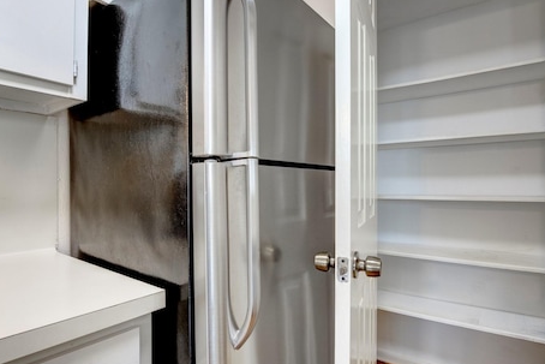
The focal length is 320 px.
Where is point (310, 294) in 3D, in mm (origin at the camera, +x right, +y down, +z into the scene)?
(123, 368, 1037)

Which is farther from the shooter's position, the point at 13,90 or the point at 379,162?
the point at 379,162

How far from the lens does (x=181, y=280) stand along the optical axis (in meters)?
0.75

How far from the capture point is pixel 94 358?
2.12 feet

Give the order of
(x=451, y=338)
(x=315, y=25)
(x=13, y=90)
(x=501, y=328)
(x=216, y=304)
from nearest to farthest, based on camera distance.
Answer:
(x=216, y=304)
(x=13, y=90)
(x=315, y=25)
(x=501, y=328)
(x=451, y=338)

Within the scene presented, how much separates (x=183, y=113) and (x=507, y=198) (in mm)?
1590

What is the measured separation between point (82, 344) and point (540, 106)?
2.19 metres

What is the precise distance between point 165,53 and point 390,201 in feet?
5.70

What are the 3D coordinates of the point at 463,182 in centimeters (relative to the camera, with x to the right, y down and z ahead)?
(113, 0, 189)

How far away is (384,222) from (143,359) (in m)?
1.74

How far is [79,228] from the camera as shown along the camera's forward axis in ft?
3.69

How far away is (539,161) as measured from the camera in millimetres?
1684

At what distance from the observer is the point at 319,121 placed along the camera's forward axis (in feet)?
3.65

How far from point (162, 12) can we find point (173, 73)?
0.17m

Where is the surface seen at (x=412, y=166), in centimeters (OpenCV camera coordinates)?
(90, -10, 205)

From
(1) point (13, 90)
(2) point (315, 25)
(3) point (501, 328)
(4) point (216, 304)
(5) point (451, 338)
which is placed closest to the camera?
(4) point (216, 304)

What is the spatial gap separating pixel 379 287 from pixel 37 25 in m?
2.14

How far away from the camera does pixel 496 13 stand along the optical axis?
1.80m

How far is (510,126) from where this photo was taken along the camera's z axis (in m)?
1.77

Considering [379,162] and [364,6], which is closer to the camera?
[364,6]

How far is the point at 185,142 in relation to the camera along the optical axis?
749 mm

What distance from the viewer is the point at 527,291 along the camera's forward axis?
1.70 meters

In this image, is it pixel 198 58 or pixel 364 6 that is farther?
pixel 364 6
